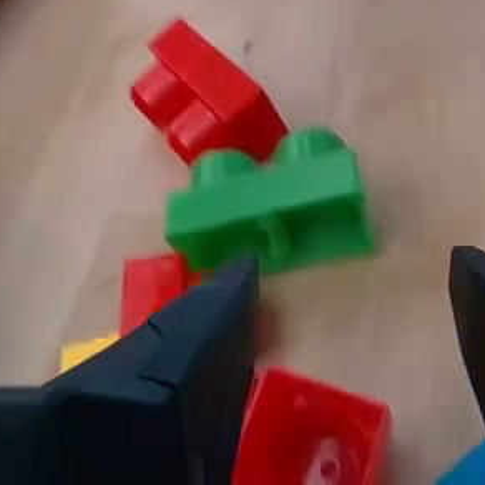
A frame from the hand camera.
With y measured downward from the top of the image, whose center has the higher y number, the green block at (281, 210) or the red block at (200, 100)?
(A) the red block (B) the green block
(B) the green block

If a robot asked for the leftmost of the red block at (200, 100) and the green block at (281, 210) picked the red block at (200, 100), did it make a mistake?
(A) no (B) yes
(A) no

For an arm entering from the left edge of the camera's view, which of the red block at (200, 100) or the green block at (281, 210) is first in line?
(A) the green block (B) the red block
(B) the red block

